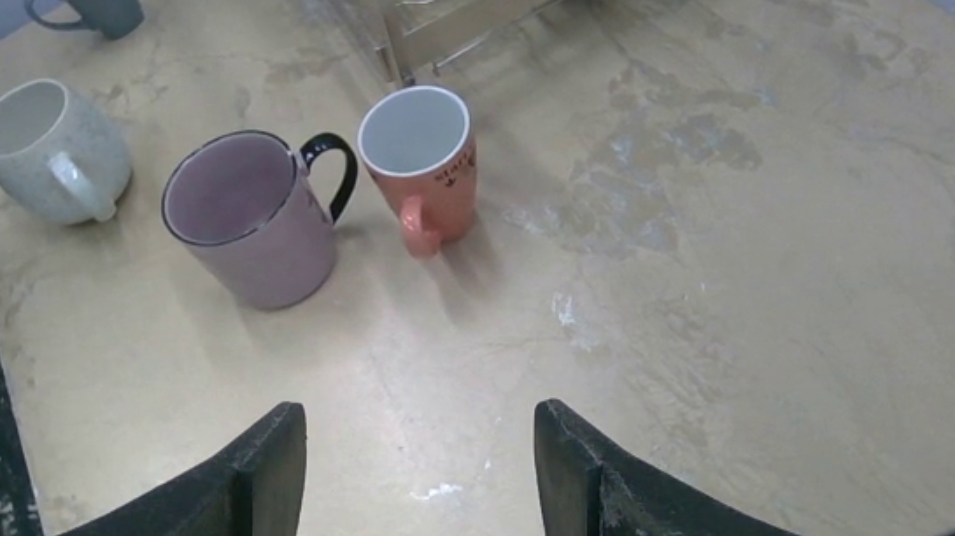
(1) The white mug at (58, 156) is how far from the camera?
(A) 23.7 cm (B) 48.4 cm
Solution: B
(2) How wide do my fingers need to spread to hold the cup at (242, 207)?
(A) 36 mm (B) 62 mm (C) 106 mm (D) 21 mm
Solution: C
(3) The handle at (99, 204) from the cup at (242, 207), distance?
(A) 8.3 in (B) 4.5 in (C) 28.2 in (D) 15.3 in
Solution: B
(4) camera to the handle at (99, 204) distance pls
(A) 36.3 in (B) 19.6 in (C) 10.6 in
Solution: B
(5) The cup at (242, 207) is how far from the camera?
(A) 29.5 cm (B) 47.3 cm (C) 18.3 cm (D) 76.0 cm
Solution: B
